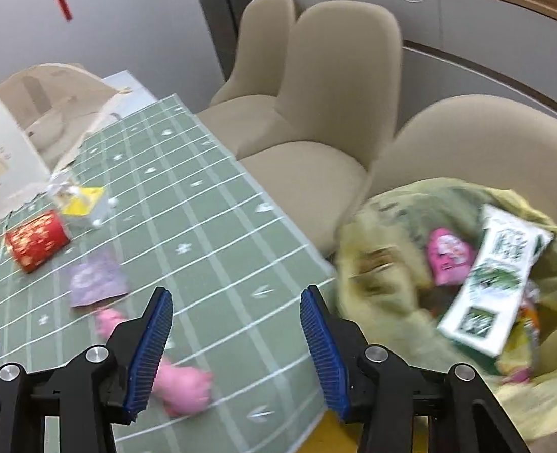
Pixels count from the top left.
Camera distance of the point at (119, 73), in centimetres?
Somewhere near 99.5 cm.
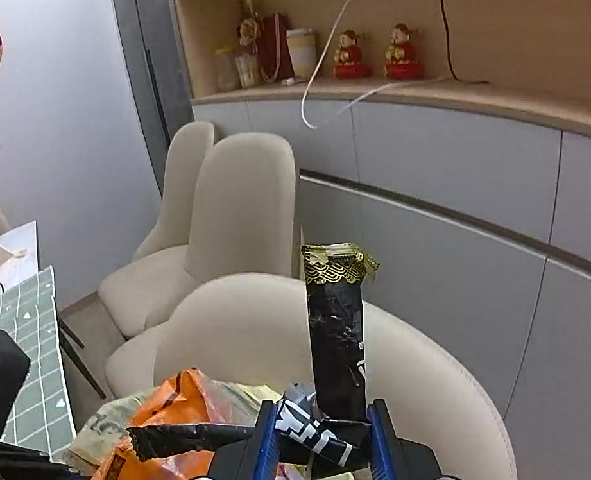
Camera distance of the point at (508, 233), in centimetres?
Somewhere near 57.3 cm.
